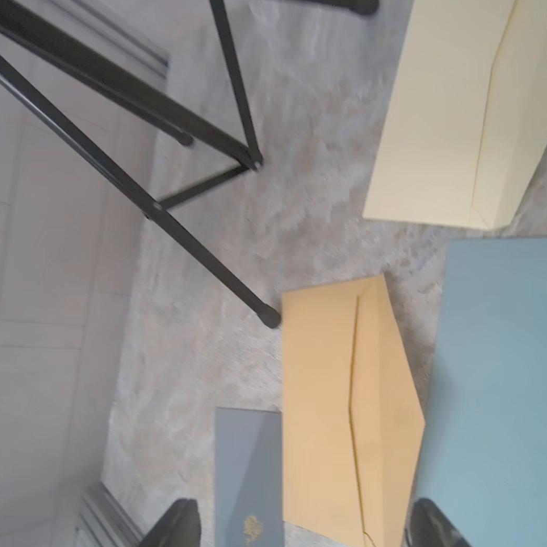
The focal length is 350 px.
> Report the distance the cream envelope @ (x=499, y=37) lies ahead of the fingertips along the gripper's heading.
260 mm
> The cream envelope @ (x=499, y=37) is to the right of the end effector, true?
yes
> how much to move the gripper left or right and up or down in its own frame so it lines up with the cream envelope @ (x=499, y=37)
right by 147 mm / up by 143 mm
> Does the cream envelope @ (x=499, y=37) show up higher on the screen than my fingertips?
yes
